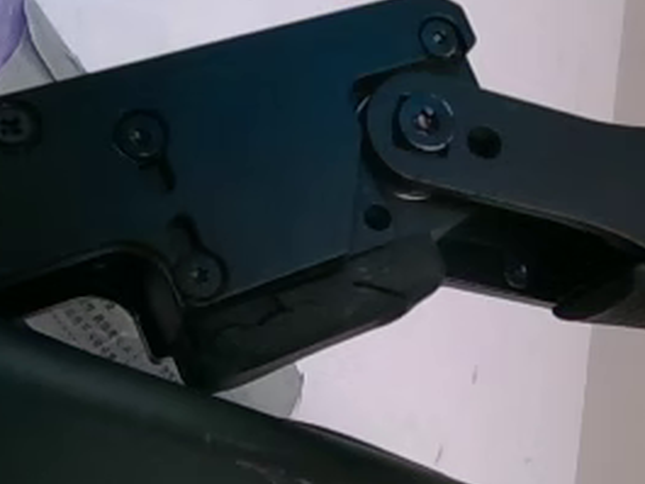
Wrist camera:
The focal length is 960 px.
the spot at (x=86, y=35) range from camera: 21.1 centimeters
the spot at (x=268, y=117) z distance from camera: 8.2 centimeters
depth of the spot at (x=174, y=108): 8.0 centimeters
which farther the spot at (x=203, y=171) vs the spot at (x=105, y=6): the spot at (x=105, y=6)
the spot at (x=268, y=117) ↔ the spot at (x=86, y=35) distance: 14.0 centimeters
distance the spot at (x=174, y=108) to the spot at (x=105, y=6): 14.5 centimeters
